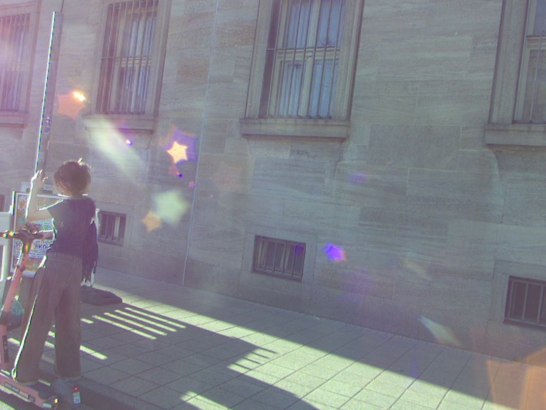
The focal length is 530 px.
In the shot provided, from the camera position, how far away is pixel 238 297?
7.80m

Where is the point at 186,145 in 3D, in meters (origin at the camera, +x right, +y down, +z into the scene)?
(-1.41, -0.91, 8.44)

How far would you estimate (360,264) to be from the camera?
7047 mm

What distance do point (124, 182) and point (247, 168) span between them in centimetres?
244

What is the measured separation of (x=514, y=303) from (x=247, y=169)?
3.88 metres

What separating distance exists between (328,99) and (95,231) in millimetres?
4674

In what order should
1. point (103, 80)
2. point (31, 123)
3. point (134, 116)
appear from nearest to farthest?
point (134, 116) < point (103, 80) < point (31, 123)

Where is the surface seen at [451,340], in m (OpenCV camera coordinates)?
(2.11, 1.56, 6.47)

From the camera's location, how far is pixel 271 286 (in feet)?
24.9

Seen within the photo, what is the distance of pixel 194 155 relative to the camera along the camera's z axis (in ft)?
27.4

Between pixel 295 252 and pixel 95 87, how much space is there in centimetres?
479

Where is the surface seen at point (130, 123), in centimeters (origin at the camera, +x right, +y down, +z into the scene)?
(-245, -134, 889)

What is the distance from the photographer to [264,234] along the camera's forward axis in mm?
7717

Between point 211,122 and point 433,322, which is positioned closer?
point 433,322

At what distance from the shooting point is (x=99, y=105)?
940 centimetres

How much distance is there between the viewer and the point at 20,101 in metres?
10.4

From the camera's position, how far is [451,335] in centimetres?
650

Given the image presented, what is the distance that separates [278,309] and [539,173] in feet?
11.9

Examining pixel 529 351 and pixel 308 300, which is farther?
pixel 308 300

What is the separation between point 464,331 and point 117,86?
6.99 meters

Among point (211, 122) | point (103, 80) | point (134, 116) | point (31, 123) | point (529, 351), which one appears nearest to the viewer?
point (529, 351)

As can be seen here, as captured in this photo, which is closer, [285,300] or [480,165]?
[480,165]

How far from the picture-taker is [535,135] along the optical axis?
6.16 m
